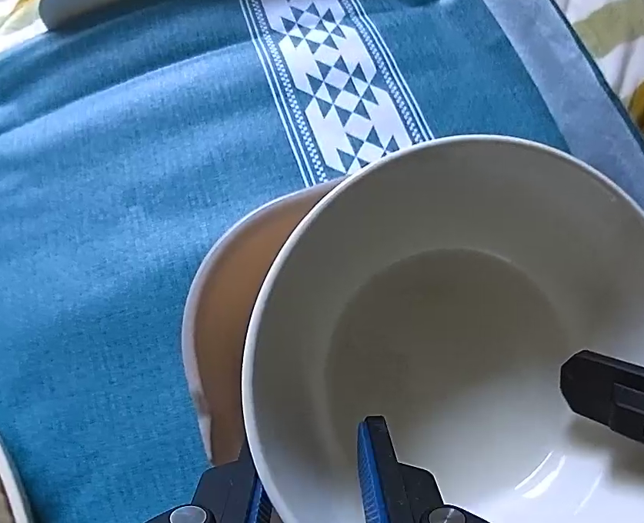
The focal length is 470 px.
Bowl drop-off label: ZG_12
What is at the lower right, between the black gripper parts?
It is a large, empty bowl.

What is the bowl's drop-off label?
ZG_12

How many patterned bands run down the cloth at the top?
One

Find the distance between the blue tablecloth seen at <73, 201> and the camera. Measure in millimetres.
204 mm.

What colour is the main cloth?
The main cloth is blue.

